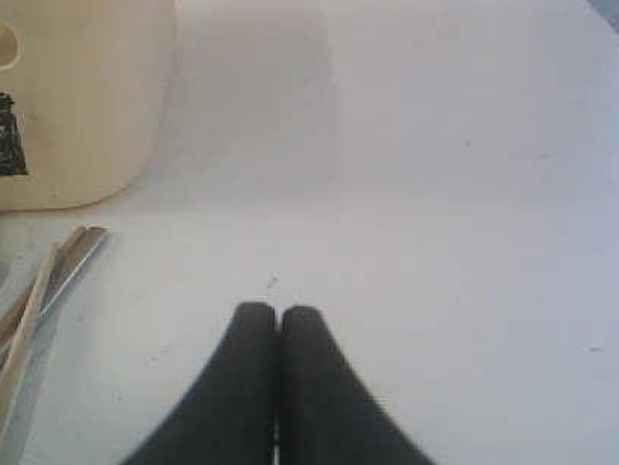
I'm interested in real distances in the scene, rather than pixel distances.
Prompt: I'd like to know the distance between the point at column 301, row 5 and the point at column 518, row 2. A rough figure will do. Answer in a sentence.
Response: I get 0.17 meters.

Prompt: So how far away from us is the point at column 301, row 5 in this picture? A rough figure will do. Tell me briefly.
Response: Roughly 0.58 meters from the viewpoint.

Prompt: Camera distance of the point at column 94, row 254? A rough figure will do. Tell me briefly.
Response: Close to 0.36 meters.

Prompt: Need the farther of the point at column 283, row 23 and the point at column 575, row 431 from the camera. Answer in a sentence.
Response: I'd go with the point at column 283, row 23.

